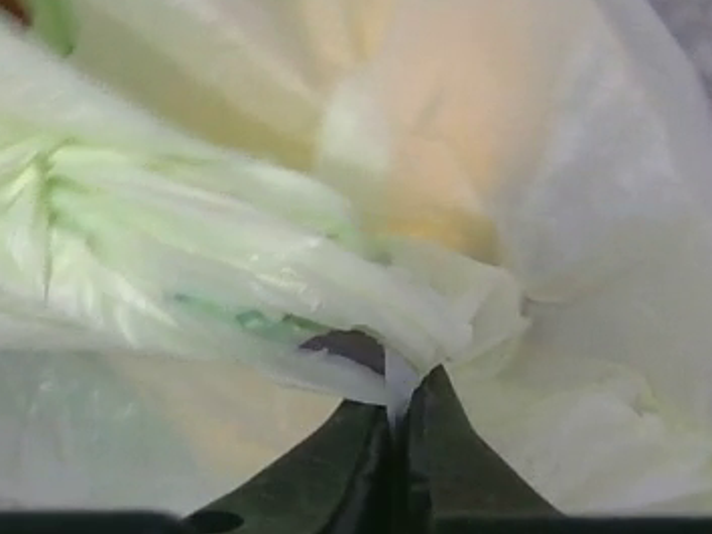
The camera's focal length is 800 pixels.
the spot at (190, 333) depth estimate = 0.170 metres
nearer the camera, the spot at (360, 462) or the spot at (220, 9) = the spot at (360, 462)
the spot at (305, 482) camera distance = 0.089 metres
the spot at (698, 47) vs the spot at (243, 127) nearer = the spot at (243, 127)
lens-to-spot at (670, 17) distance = 0.277 metres
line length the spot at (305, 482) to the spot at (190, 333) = 0.087 metres
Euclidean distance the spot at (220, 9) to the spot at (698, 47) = 0.169 metres
